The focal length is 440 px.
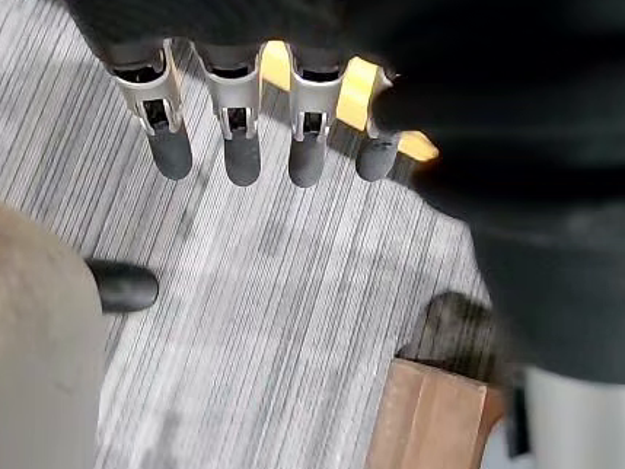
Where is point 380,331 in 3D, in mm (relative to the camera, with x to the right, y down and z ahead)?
(106, 152, 690)

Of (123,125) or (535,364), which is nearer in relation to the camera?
(535,364)

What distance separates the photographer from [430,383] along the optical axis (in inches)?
23.54

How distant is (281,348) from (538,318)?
0.58 m

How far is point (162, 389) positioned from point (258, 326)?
0.15 metres

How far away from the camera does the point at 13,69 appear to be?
19.34 inches

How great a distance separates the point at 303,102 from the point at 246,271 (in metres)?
0.47

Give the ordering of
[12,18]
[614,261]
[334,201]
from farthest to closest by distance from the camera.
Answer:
[334,201] > [12,18] > [614,261]

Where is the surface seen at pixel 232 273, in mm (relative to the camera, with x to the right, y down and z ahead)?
(-110, 54, 593)

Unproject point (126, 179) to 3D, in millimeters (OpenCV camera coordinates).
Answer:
(-236, -69, 538)

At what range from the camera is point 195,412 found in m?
0.56

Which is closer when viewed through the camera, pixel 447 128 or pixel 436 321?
pixel 447 128

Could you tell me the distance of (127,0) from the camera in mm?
73

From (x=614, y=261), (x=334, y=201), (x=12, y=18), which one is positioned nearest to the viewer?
(x=614, y=261)

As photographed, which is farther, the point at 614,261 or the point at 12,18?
the point at 12,18

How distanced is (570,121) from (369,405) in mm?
688

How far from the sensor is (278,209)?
62.6 cm

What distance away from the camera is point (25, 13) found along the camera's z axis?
500mm

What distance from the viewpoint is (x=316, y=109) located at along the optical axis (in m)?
0.15

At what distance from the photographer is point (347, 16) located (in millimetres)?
63

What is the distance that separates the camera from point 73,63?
51.9 cm

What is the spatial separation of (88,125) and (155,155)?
44.1 centimetres

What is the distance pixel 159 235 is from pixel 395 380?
1.322 feet
